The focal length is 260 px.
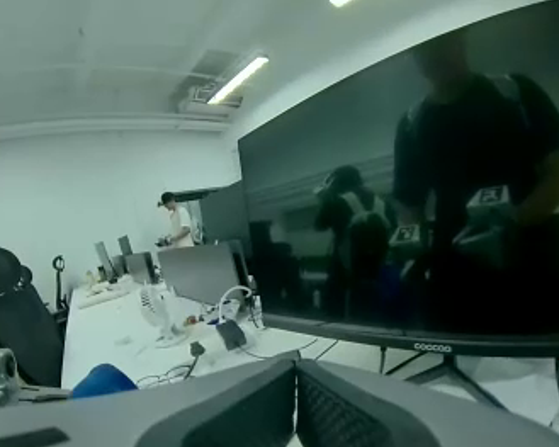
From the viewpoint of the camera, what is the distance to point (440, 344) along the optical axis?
24.1 cm

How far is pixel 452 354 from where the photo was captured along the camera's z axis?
23.0 centimetres

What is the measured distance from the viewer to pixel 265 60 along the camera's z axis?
277.8cm

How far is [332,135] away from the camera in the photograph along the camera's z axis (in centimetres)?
33.0

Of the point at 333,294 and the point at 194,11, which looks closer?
the point at 333,294

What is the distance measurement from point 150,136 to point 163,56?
1426mm

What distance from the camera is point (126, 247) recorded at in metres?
2.977

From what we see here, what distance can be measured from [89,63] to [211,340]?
3.911 m

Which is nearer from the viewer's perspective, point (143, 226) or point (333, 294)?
point (333, 294)

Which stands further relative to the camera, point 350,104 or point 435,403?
point 350,104

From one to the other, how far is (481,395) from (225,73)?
4518 millimetres

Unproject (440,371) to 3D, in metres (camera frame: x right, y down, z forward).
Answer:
(0.236, 0.219, 0.301)

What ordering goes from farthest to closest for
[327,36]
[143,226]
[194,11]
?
1. [143,226]
2. [327,36]
3. [194,11]

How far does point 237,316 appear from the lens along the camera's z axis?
0.812 meters

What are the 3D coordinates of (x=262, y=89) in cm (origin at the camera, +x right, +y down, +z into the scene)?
(-29.2, -213.4, 383.5)

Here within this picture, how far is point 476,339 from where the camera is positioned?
21.3 cm

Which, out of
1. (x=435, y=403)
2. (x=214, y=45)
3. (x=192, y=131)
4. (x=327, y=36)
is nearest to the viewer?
(x=435, y=403)

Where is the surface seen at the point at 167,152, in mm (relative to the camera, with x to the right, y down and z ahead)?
(-1960, -1247, 4255)

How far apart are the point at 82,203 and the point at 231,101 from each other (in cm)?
291.1

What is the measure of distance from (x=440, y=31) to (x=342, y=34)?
3.887 ft

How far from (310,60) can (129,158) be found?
3136 mm

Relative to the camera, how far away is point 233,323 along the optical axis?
0.602 m

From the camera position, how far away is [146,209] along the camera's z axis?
12.922 feet
